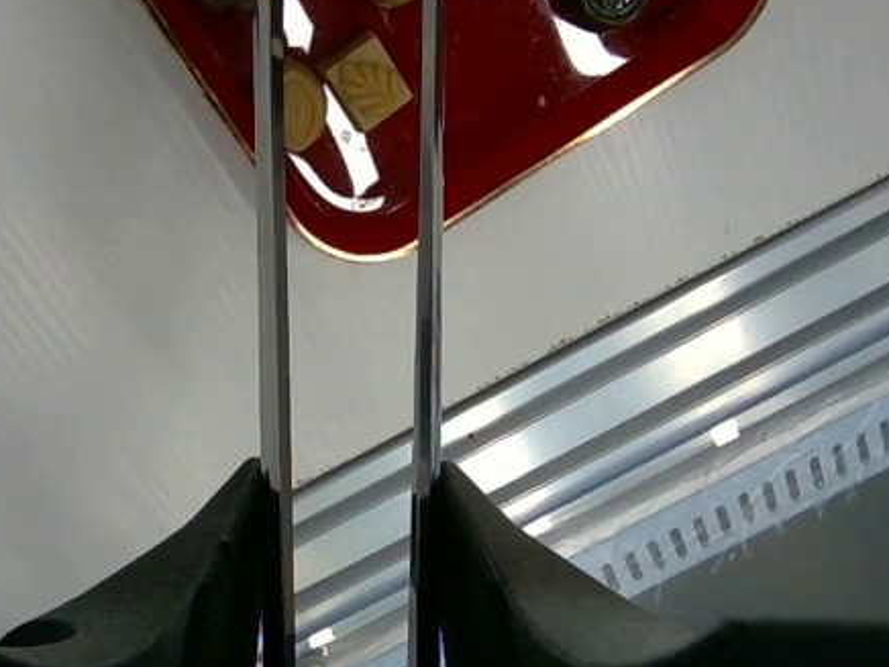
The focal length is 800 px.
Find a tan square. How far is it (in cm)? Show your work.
Position in the image: (361, 74)
Endpoints: (346, 50), (388, 115)
Size in pixels = sqrt((388 - 346)^2 + (115 - 50)^2) = 77 px
Physical size ≈ 2.2 cm
Distance = focal length * physical size / size in pixels = 800 * 2.2 / 77 = 22.9 cm
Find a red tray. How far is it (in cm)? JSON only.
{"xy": [535, 84], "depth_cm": 25.4}
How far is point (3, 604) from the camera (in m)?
0.308
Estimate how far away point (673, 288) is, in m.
0.297
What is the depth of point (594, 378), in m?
0.306
